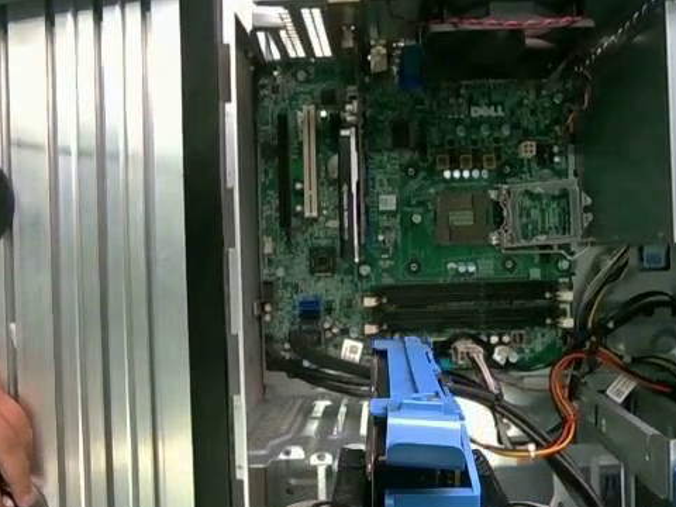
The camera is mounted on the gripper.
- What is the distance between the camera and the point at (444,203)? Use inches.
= 17
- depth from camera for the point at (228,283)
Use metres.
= 0.29
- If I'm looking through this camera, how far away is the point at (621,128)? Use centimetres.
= 34
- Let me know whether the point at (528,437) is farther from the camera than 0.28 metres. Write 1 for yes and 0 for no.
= 1
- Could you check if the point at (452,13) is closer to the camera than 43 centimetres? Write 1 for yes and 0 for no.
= 1
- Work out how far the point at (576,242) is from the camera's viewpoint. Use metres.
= 0.43
